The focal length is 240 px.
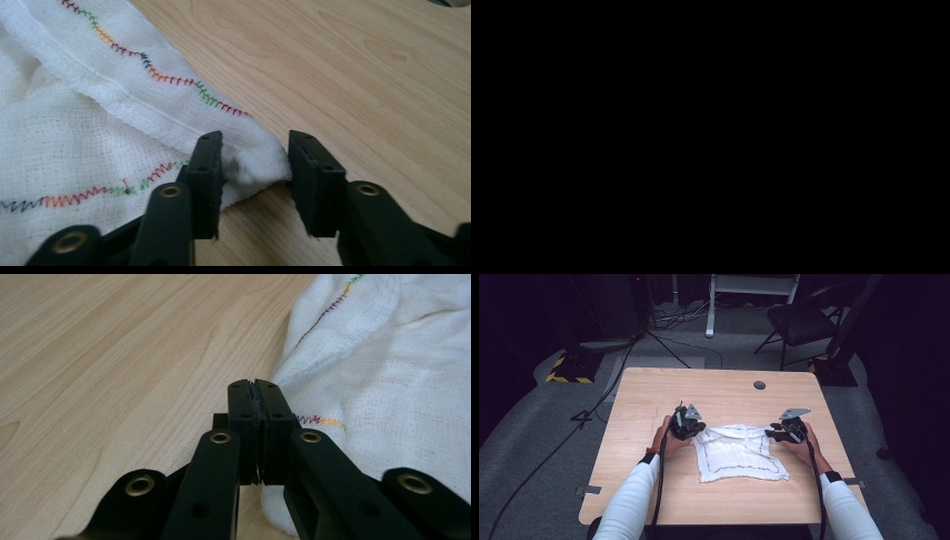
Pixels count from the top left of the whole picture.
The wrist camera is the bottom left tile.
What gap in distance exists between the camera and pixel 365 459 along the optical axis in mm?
122

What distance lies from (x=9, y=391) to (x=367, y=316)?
256 mm

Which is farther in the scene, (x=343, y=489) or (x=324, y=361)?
(x=324, y=361)

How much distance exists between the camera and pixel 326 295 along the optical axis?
174 mm

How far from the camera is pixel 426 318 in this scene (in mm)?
170

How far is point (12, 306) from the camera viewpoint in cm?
21.2

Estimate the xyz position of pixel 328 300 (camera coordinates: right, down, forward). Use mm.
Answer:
(65, -75, 169)

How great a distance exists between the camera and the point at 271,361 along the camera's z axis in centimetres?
16.5

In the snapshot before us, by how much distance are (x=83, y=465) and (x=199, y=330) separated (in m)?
0.119

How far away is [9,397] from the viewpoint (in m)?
0.166

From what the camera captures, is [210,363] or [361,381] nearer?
[361,381]

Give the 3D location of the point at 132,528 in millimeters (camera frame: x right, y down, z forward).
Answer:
(-21, 25, 50)

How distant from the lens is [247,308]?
0.191 metres

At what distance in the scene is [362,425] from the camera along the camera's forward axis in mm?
133

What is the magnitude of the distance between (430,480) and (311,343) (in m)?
0.106

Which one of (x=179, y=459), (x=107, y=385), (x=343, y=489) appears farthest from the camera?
(x=107, y=385)

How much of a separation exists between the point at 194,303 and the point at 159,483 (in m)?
0.173

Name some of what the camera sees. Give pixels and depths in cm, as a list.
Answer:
- cloth (390, 357): 15.5 cm
